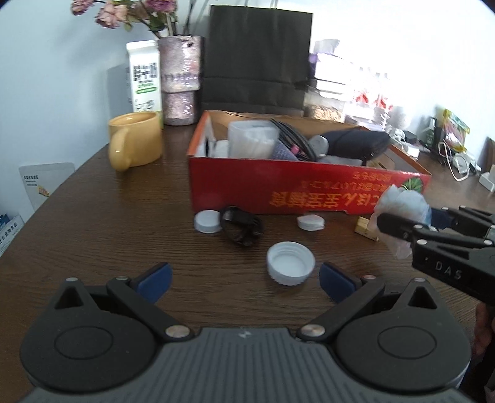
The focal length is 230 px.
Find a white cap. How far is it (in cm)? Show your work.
Pixel: (291, 262)
Opposite edges: (266, 263), (315, 263)
Size in the image = 315 - 266 = 49 px
Physical size: about 4.2 cm
Distance = focal length * physical size / size in the image = 230 * 4.2 / 49 = 19.7 cm
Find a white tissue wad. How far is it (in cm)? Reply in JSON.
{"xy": [404, 203], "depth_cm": 16.4}
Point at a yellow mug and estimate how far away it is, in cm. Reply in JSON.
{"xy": [135, 144], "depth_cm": 33.3}
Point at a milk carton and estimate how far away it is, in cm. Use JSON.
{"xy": [143, 70], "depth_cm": 42.5}
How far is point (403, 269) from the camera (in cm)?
20.4
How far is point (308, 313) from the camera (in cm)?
16.6
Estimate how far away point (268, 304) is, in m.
0.173
